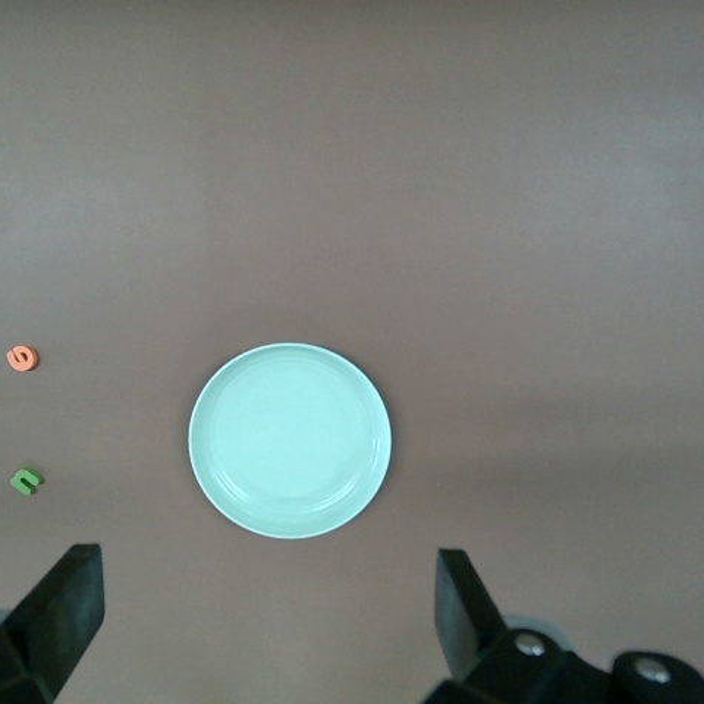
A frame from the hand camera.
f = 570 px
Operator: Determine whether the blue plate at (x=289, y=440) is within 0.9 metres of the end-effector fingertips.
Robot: yes
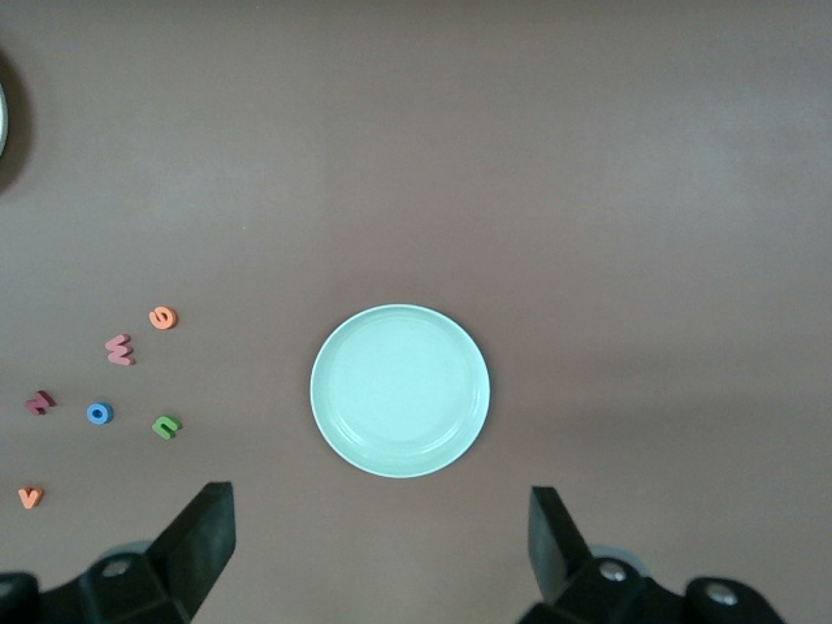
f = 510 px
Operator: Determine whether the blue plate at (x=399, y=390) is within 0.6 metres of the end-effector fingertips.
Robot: yes
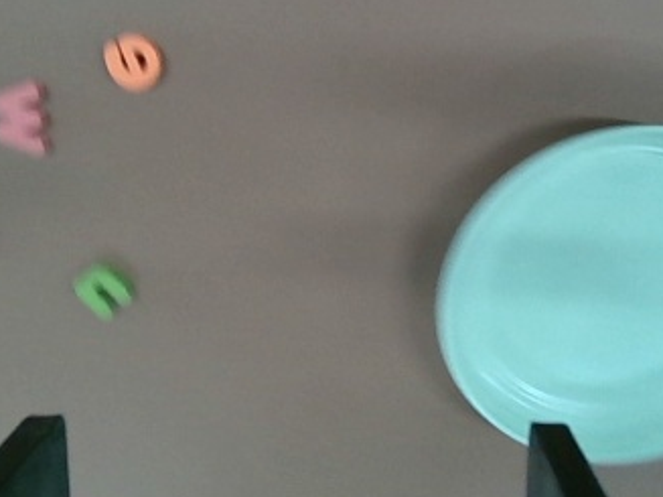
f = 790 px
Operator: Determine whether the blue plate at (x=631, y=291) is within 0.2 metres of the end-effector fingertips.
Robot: no
